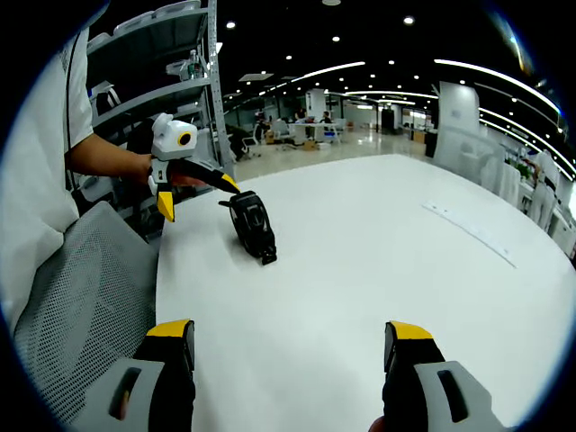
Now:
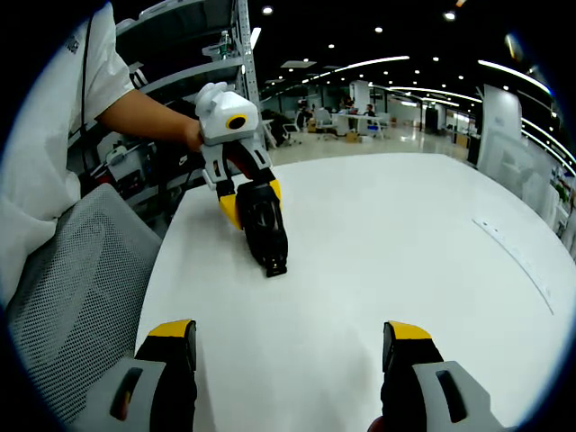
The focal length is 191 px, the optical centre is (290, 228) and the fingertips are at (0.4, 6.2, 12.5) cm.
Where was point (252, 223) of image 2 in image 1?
[247, 224]
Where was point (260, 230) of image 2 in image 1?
[254, 229]
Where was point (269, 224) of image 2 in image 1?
[261, 223]
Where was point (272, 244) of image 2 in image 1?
[261, 241]
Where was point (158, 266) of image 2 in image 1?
[161, 275]
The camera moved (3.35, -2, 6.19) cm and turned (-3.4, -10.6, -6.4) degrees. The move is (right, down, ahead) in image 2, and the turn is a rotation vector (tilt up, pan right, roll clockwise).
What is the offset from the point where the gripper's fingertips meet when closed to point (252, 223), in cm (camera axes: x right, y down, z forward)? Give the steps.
In image 1: (247, 224)
Lens distortion: small
Without the rotation = (247, 224) rotated by (3.4, 10.6, 6.4) degrees = (284, 210)
Shift in x = 284 - 252 = 32 px
Pixels from centre = 284 - 290 = -6 px
Depth = (focal length × move right - pixels from centre × move ahead) / shift = (191 × 3.35 - (-6) × 6.19) / 32 = (639.85 - (-37.14)) / 32 = 676.99 / 32 = 21.2 cm
Right of the camera = (x - centre x) × depth / focal length = (252 - 290) × 21.2 / 191 = -4.2 cm
Down from the camera = (y - centre y) × depth / focal length = (223 - 228) × 21.2 / 191 = -0.6 cm
From the fingertips = (right, down, depth) - fingertips = (-4.2, -0.6, 21.2) - (0.4, 6.2, 12.5) = (-4.6, -6.8, 8.7) cm
Between the fingers? no
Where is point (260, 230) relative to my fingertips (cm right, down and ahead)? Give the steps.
In image 1: (254, 229)
Lens distortion: small
Without the rotation = (254, 229) rotated by (3.4, 10.6, 6.4) degrees = (290, 216)
Shift in x = 290 - 260 = 30 px
Pixels from centre = 290 - 290 = 0 px
Depth = (focal length × move right - pixels from centre × move ahead) / shift = (191 × 3.35 - 0 × 6.19) / 30 = (639.85 - 0) / 30 = 639.85 / 30 = 21.3 cm
Right of the camera = (x - centre x) × depth / focal length = (260 - 290) × 21.3 / 191 = -3.3 cm
Down from the camera = (y - centre y) × depth / focal length = (230 - 228) × 21.3 / 191 = 0.2 cm
From the fingertips = (right, down, depth) - fingertips = (-3.3, 0.2, 21.3) - (0.4, 6.2, 12.5) = (-3.7, -6.0, 8.8) cm
Between the fingers? no
